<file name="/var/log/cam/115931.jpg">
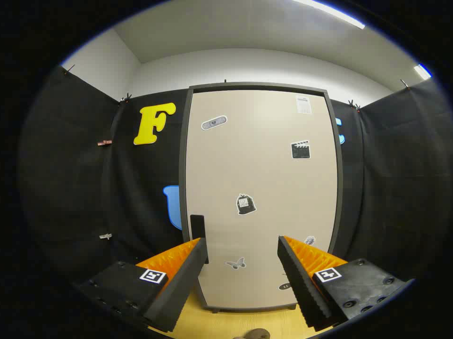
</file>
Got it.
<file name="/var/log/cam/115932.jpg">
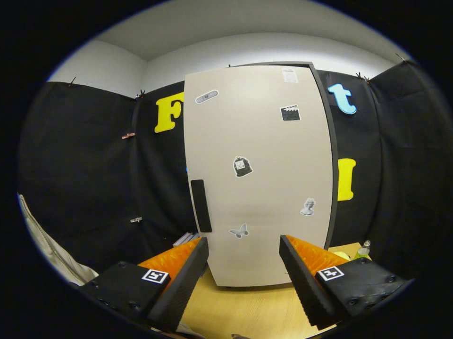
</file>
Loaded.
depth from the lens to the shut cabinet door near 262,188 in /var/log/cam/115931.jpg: about 27.6 centimeters
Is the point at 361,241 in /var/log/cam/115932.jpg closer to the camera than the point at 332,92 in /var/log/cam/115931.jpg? yes
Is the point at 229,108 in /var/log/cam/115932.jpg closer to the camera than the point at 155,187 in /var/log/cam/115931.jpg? yes
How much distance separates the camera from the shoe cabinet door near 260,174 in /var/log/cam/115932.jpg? about 30.2 centimeters
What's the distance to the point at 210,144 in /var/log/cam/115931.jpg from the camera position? about 29.5 centimeters
